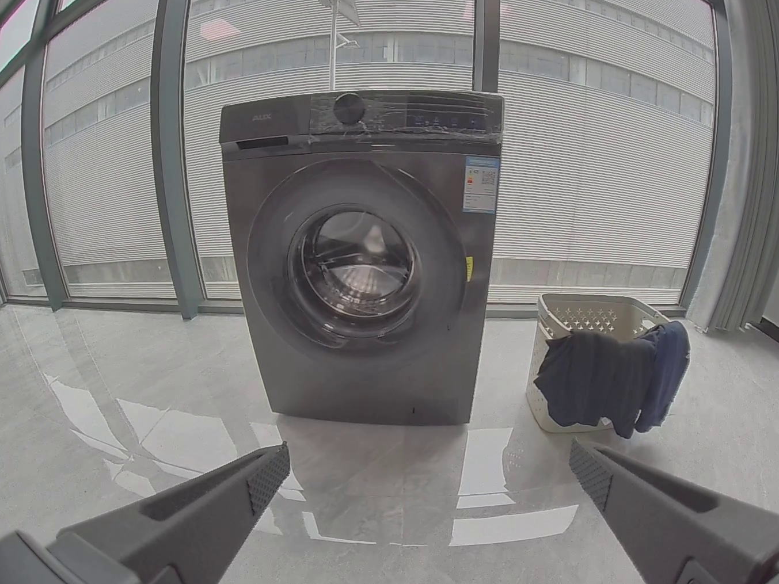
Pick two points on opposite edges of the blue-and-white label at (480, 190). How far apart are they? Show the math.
Physical span ~ 10.9 cm
Edge pixels: (479, 212), (483, 157)
Span in pixels = sqrt((483 - 479)**2 + (212 - 157)**2) = 55 px
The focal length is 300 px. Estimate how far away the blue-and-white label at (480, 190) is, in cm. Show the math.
Distance from the camera = focal length * physical span / span in pixels = 300 * 10.9 / 55 = 59.5 cm
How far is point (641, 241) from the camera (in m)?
1.439
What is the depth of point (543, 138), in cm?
122.3
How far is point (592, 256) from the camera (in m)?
1.463
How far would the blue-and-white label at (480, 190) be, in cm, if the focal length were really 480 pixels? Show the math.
Distance from the camera = focal length * physical span / span in pixels = 480 * 10.9 / 55 = 95.1 cm
